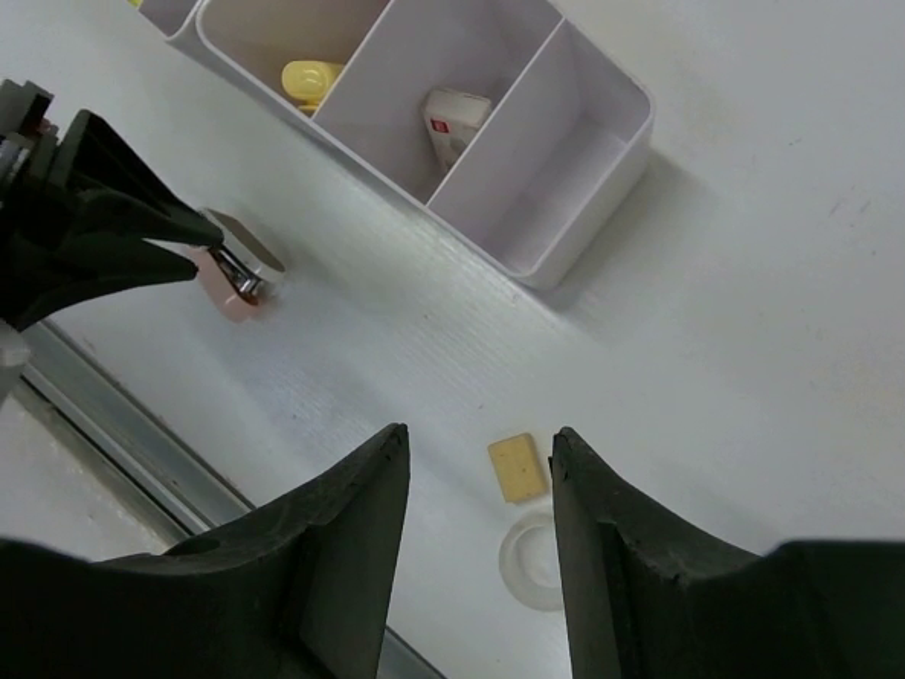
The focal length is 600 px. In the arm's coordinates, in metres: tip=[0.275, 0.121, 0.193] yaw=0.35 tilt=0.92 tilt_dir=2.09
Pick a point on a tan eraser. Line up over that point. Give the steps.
Tan eraser: pixel (513, 456)
Where the gripper would land: (566, 406)
Offset right in the image ≈ -0.027 m
Offset up in the image ≈ -0.026 m
Image right, in the arm's axes = (cos(yaw), sin(yaw)) = (cos(0.35), sin(0.35)) = (0.939, 0.343)
Image up, in the arm's axes = (-sin(yaw), cos(yaw)) = (-0.343, 0.939)
Move = offset right × image right + offset up × image up = -0.027 × (0.939, 0.343) + (-0.026) × (-0.343, 0.939) = (-0.016, -0.034) m
Goal = tip + move = (0.275, 0.121) + (-0.016, -0.034) = (0.259, 0.087) m
Distance to move = √((-0.016)² + (-0.034)²) = 0.038 m
Already lined up (within 0.02 m)? 0.038 ≥ 0.02, so no
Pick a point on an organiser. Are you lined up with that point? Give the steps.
Organiser: pixel (557, 156)
Where the gripper would land: (566, 406)
Offset right in the image ≈ -0.003 m
Offset up in the image ≈ 0.134 m
Image right, in the arm's axes = (cos(yaw), sin(yaw)) = (cos(0.35), sin(0.35)) = (0.939, 0.343)
Image up, in the arm's axes = (-sin(yaw), cos(yaw)) = (-0.343, 0.939)
Move = offset right × image right + offset up × image up = -0.003 × (0.939, 0.343) + 0.134 × (-0.343, 0.939) = (-0.049, 0.125) m
Goal = tip + move = (0.275, 0.121) + (-0.049, 0.125) = (0.226, 0.246) m
Distance to move = √((-0.049)² + 0.125²) = 0.134 m
Lined up (within 0.02 m)? 0.134 ≥ 0.02, so no
